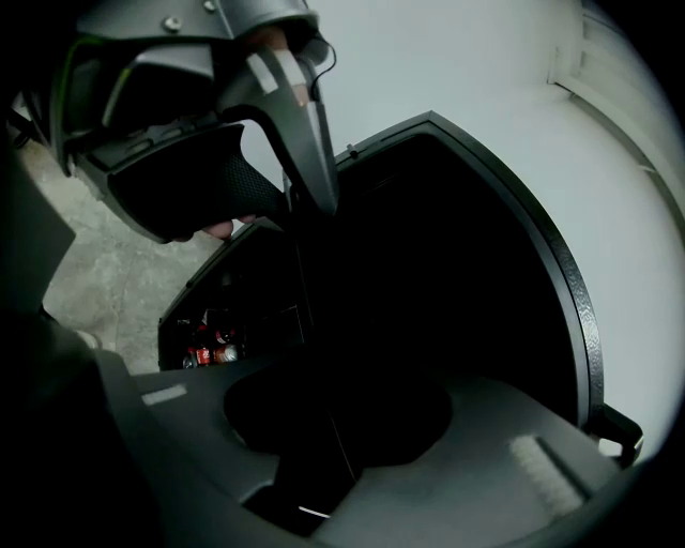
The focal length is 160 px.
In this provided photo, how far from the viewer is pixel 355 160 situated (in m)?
0.148

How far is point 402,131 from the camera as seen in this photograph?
132 mm

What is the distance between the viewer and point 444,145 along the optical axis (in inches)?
4.34

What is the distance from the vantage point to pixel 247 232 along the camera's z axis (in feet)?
0.628

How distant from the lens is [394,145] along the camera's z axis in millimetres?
134
